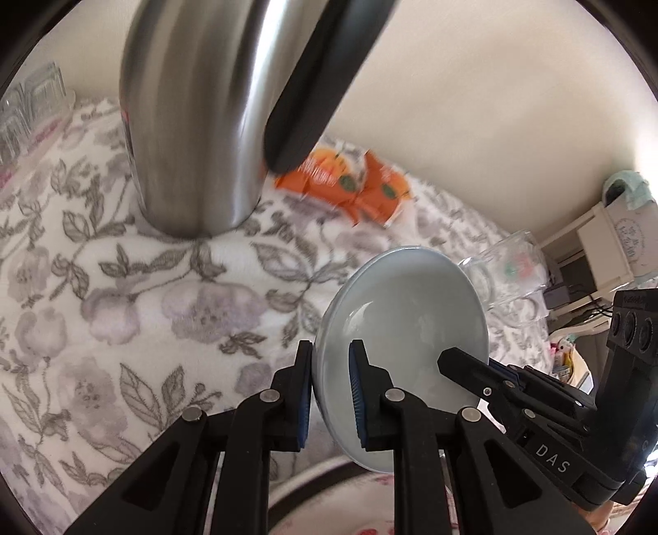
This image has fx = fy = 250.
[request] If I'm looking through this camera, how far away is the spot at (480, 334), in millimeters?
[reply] about 131 mm
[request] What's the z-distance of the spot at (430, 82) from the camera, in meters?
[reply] about 0.243 m
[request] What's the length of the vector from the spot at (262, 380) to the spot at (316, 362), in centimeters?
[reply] about 10.6 cm
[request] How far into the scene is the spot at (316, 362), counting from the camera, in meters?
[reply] about 0.089 m
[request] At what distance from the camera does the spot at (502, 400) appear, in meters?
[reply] about 0.095 m
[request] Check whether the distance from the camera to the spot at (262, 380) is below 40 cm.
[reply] yep
